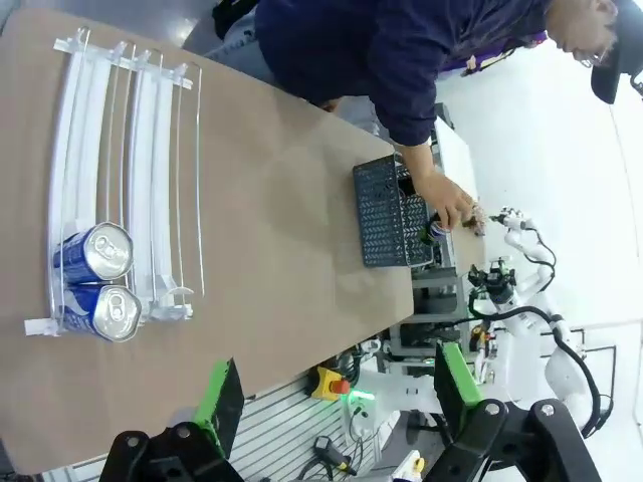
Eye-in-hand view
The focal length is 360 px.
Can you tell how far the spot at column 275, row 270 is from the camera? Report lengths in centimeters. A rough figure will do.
Approx. 67 centimeters

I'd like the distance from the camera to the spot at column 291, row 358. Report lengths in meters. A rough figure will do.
Approx. 0.69 meters

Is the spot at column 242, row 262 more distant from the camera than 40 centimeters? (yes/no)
Yes

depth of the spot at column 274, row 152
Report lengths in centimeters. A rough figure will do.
Approx. 70 centimeters

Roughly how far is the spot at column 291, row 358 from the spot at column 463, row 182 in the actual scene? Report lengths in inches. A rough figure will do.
Approx. 112 inches

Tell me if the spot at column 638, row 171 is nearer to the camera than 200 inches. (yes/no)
Yes

